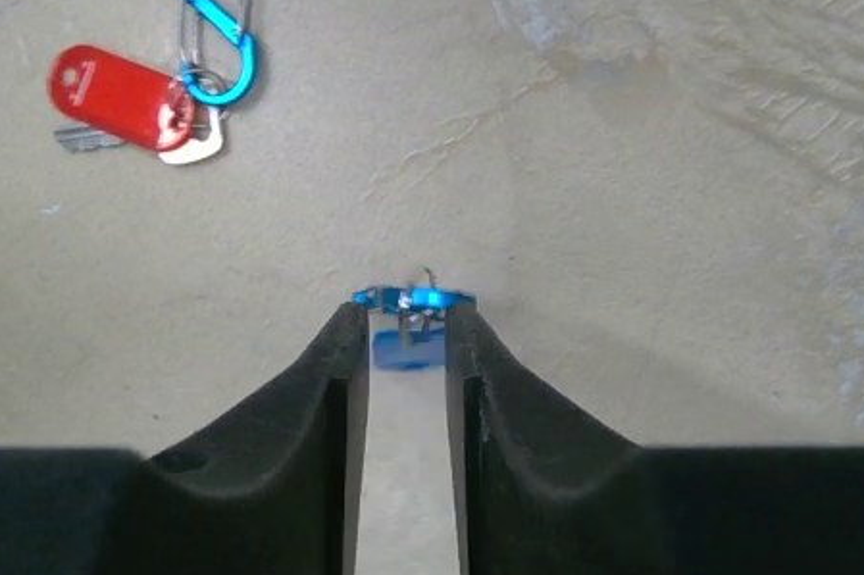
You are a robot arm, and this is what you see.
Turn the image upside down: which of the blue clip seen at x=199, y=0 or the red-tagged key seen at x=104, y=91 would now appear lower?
the blue clip
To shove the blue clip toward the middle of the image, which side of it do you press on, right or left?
left
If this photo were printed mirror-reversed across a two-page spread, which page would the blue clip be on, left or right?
right
